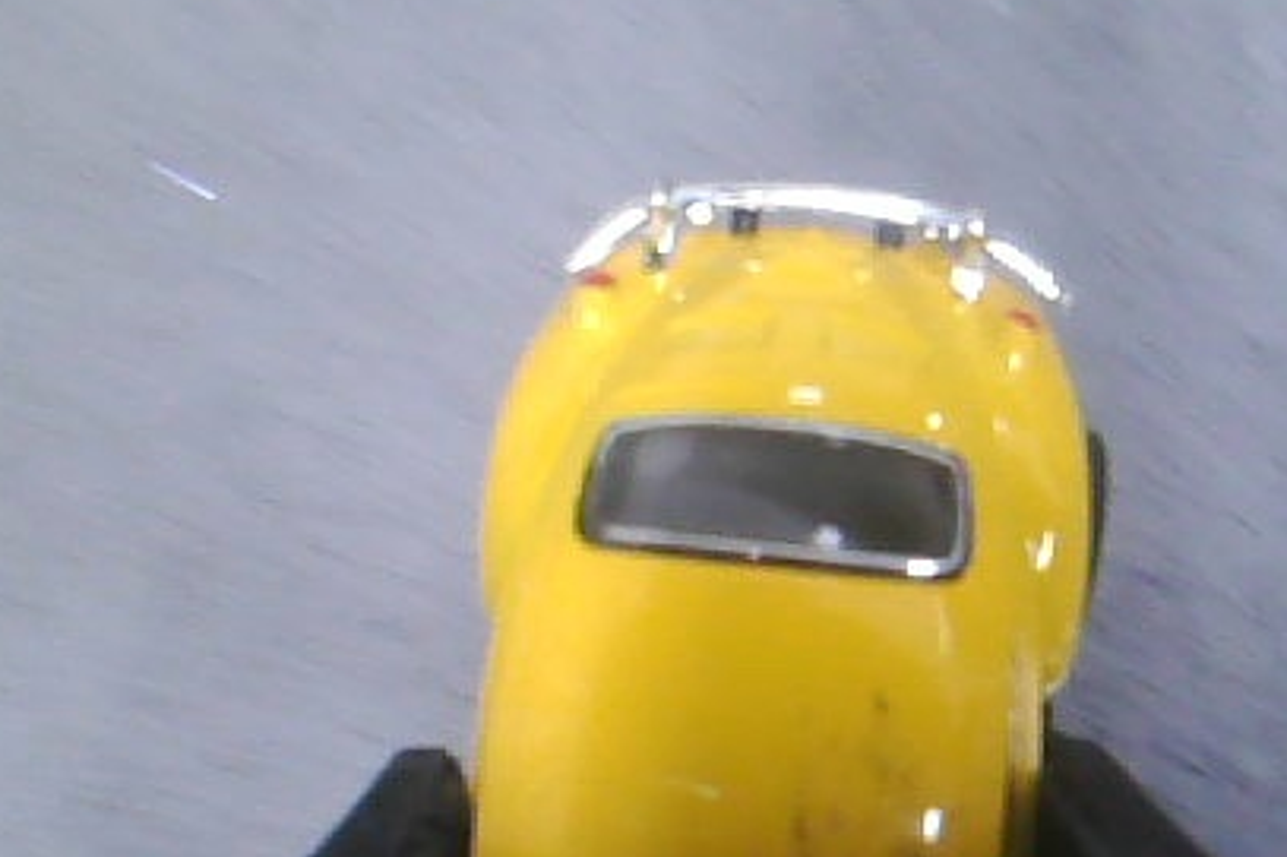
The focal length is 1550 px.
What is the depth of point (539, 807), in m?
0.097
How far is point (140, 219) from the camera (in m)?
0.335
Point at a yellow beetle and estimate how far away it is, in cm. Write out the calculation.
Position in the image: (795, 494)
Edges: (477, 738), (1035, 784)
Apparent size = √((1035 - 477)² + (784 - 738)²) = 560 px
Real size ≈ 3.6 cm
Distance = focal length × real size / apparent size = 1550 × 3.6 / 560 = 10.0 cm
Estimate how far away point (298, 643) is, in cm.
29.9
